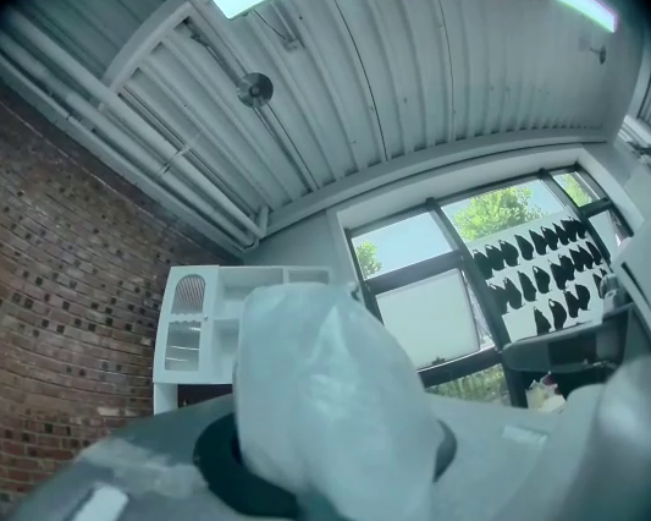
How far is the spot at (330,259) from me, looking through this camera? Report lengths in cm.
151.4 centimeters
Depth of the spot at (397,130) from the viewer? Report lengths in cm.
144.3 centimeters
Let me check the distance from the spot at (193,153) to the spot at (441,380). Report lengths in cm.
264.6 centimeters
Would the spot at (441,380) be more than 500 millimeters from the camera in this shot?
yes
